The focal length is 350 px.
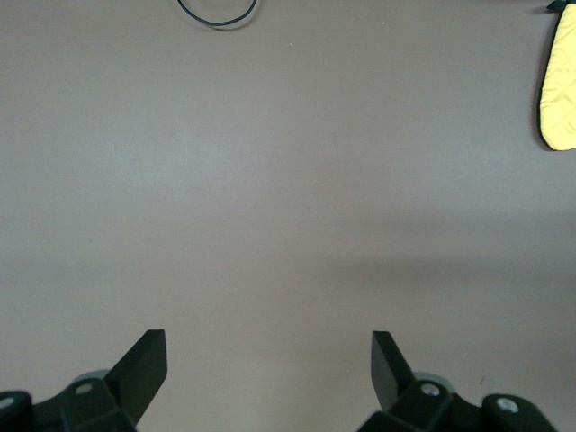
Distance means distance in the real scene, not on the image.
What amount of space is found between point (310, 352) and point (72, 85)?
62.7cm

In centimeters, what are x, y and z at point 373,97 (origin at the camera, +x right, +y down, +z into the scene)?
(14.0, -20.6, 58.6)

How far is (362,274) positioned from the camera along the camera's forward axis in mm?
612

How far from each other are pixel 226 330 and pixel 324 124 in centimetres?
40.3

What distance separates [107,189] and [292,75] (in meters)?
0.377

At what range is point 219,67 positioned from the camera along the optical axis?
0.588m

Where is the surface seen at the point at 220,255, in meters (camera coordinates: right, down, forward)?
(-0.125, 0.062, 0.617)

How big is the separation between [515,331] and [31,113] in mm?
935

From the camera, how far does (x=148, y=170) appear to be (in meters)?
0.606

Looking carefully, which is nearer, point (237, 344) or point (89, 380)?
point (89, 380)

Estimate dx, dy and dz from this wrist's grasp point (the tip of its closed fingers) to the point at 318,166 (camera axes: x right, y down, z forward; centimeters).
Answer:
(5.7, -15.4, 43.3)

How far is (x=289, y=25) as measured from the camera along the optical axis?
0.580m

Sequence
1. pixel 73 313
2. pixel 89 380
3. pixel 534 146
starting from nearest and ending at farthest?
pixel 89 380 → pixel 534 146 → pixel 73 313

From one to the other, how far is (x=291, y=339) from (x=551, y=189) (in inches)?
20.58

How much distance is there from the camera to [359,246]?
608mm

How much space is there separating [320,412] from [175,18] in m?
0.741

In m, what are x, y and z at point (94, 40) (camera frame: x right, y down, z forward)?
(-0.334, -0.305, 0.589)

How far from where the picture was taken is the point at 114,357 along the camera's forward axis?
639 millimetres

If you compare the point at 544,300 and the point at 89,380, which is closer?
the point at 89,380

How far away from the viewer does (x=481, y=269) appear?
60.9 centimetres

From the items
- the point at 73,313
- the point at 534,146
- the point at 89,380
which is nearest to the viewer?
the point at 89,380

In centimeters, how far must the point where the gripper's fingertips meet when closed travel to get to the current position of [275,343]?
49.2

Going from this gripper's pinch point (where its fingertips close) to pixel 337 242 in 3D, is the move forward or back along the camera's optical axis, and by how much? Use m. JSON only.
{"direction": "forward", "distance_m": 0.444}

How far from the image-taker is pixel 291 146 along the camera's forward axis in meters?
0.596

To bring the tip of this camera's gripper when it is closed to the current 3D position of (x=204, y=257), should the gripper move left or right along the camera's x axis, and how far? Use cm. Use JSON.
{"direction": "left", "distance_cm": 14.2}

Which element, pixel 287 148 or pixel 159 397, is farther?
pixel 159 397

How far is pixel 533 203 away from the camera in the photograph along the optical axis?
59.7 centimetres
